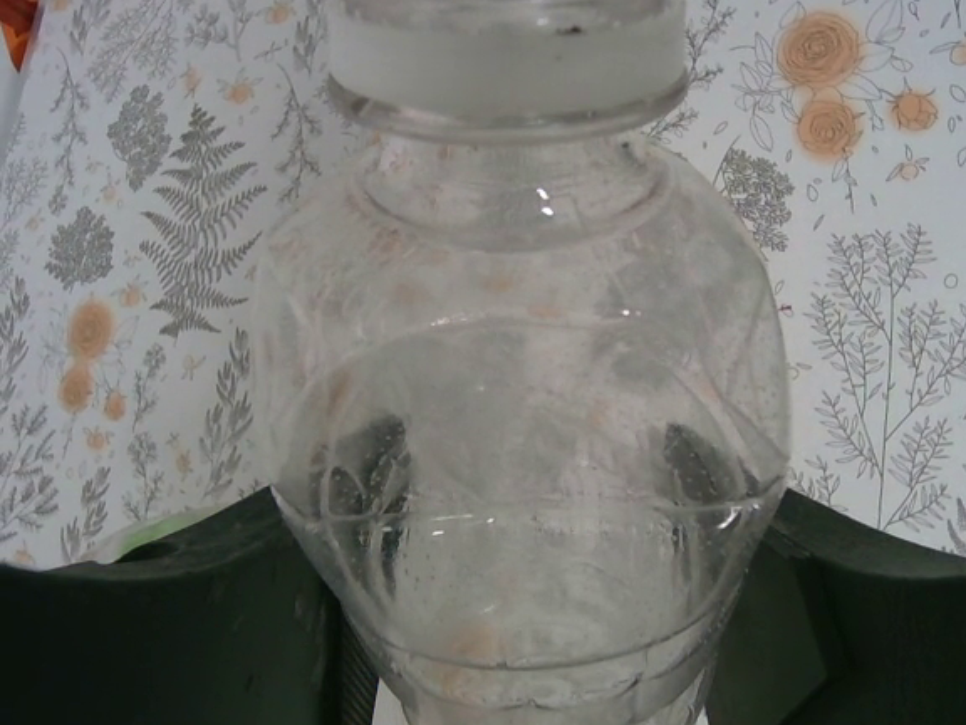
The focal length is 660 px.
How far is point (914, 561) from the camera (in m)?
0.07
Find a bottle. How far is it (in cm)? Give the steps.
Pixel: (482, 260)
Edges: (254, 345), (782, 345)
Apparent size = 782 - 254 = 528 px
Actual size ≈ 30.8 cm
Depth = focal length · actual size / apparent size = 660 · 30.8 / 528 = 38.5 cm
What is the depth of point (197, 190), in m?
0.43
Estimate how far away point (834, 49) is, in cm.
32.6
